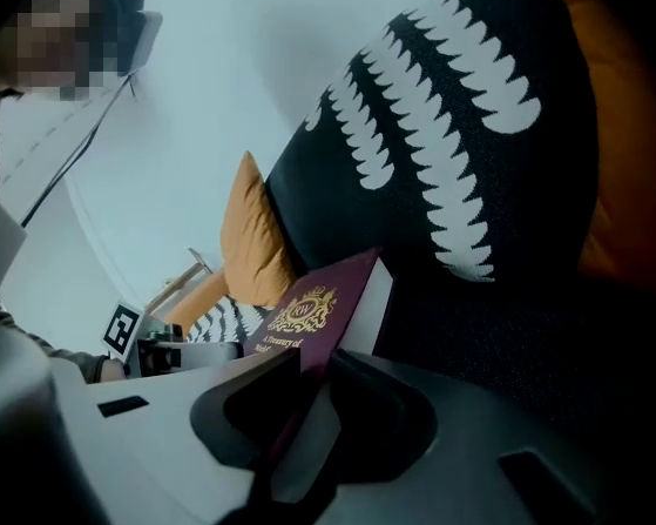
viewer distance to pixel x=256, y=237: 402 mm
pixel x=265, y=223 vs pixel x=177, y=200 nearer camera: Pixel x=265, y=223
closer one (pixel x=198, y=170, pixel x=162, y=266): Pixel x=198, y=170
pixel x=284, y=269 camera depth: 399 mm
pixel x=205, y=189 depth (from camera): 950 mm
